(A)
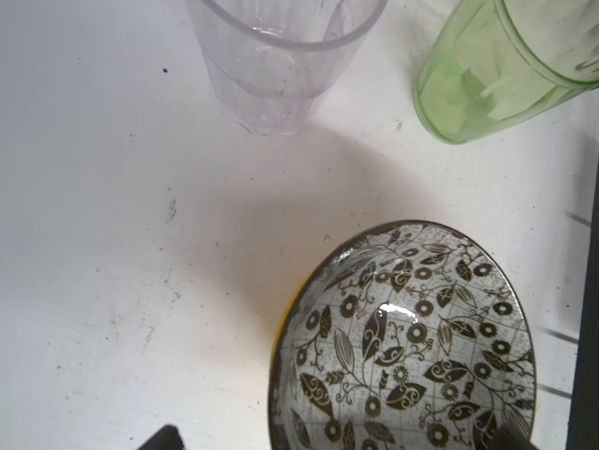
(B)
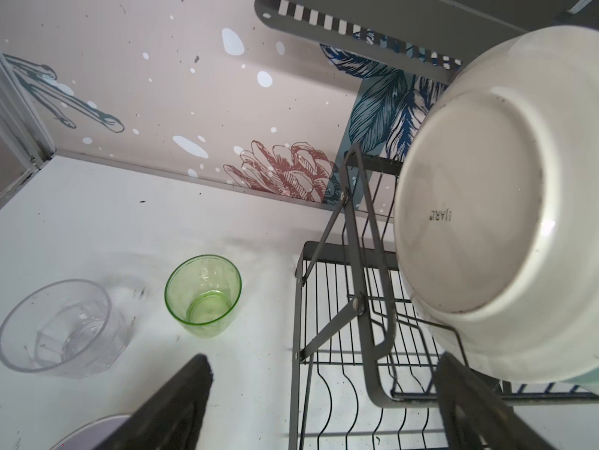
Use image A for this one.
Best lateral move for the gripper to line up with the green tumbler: right.
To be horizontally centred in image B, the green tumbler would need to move right.
